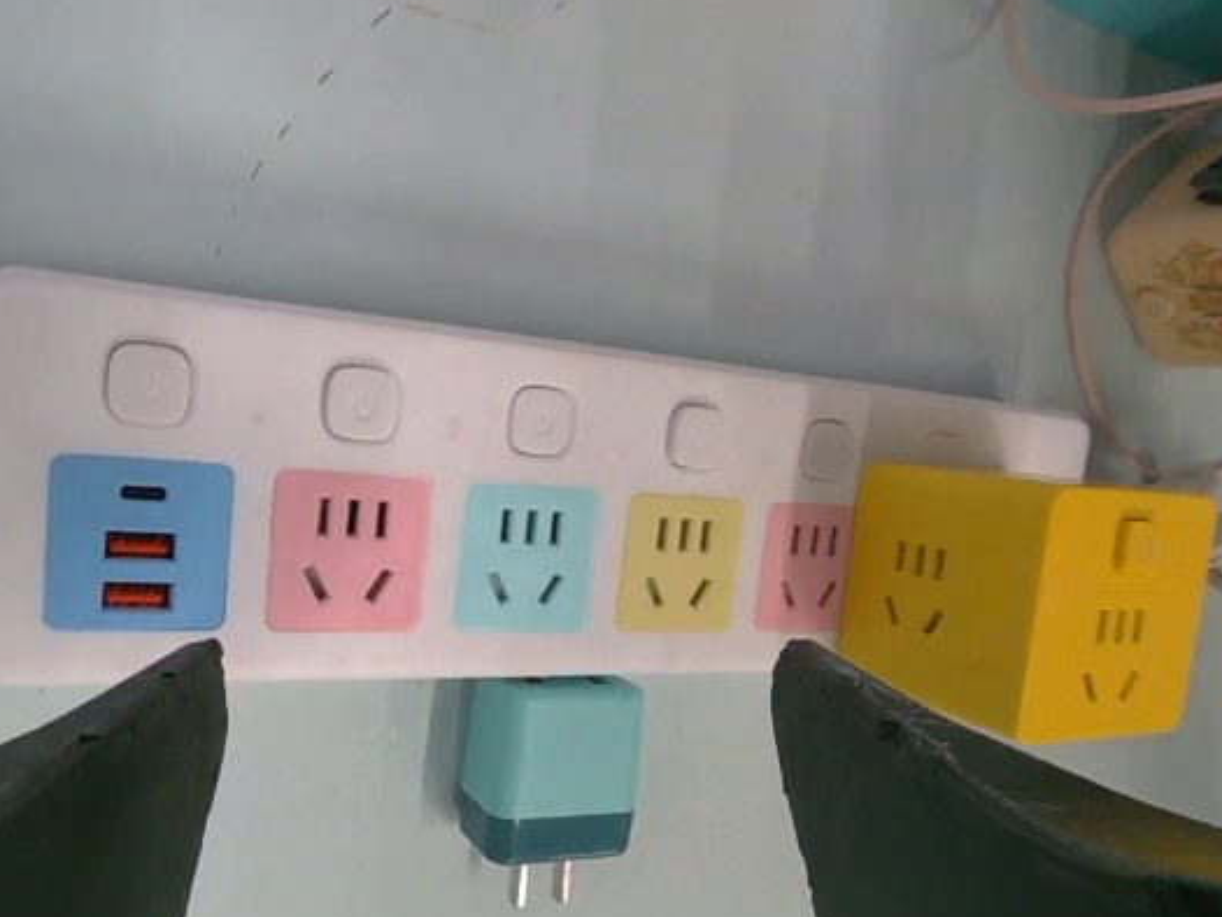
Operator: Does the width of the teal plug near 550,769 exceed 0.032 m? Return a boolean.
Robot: True
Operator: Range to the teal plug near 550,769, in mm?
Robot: Estimated at 243 mm.
